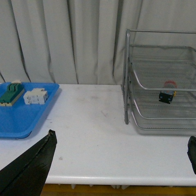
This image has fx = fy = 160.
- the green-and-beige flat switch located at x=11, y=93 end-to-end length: 4.6 inches
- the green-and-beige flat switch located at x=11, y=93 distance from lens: 24.1 inches
